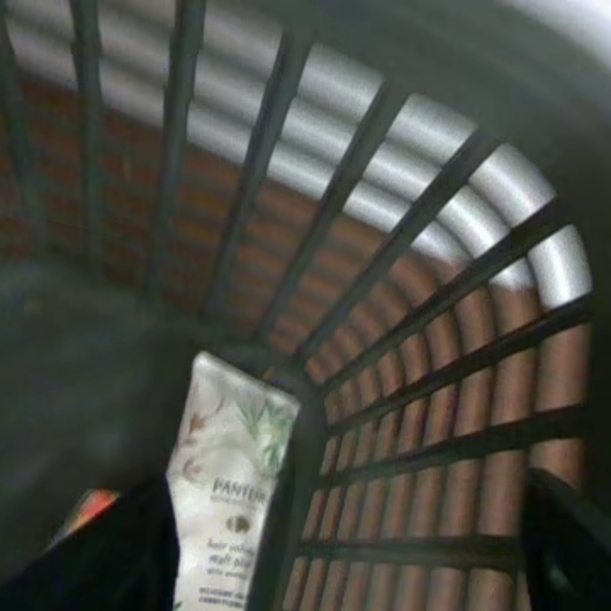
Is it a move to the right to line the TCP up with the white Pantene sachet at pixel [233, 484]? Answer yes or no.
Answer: No
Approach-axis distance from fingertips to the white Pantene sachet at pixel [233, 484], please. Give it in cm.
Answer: Approximately 14.3 cm
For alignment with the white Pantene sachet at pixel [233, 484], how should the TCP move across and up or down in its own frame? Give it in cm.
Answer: Left 6.1 cm and down 13.5 cm
